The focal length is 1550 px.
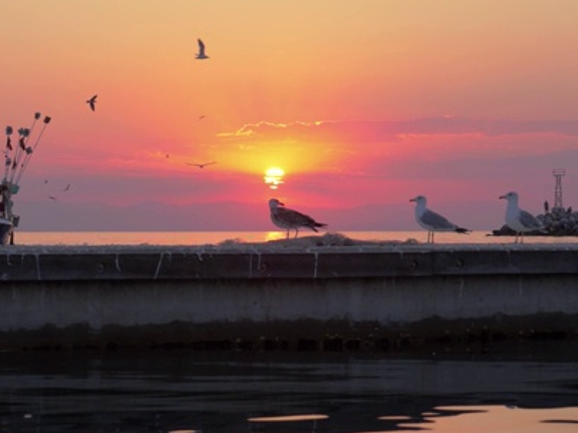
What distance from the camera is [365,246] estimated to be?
2713cm

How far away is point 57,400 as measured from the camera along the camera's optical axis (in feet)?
58.6

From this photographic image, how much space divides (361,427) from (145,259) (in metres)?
9.24

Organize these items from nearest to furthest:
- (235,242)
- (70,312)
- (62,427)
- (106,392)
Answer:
(62,427) < (106,392) < (70,312) < (235,242)

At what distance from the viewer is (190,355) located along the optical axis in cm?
2361

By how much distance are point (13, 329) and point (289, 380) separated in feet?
17.8

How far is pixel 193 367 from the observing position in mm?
21719

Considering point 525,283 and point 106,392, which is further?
point 525,283

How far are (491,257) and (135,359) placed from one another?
6623mm

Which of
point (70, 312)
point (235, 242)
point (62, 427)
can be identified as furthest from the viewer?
point (235, 242)

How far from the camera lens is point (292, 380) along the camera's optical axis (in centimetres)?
2010

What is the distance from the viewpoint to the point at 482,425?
15.6 metres

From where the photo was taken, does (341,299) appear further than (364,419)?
Yes

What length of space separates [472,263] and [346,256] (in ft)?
7.45

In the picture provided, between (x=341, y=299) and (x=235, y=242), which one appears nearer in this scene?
(x=341, y=299)

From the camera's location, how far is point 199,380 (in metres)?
20.0

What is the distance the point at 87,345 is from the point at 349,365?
4.19m

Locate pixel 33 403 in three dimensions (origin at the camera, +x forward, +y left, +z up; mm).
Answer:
(17557, 2897, -2126)

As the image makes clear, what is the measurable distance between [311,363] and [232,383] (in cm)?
302

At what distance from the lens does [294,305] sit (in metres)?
25.0

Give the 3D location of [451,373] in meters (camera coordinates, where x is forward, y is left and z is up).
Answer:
(21.15, -2.22, -2.15)

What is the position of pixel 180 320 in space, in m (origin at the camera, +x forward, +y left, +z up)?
(24.39, 1.70, -1.65)

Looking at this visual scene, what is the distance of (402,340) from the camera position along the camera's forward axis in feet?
83.3
